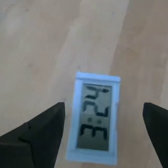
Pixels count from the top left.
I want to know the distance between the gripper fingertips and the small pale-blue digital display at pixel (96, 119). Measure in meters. 0.009 m.
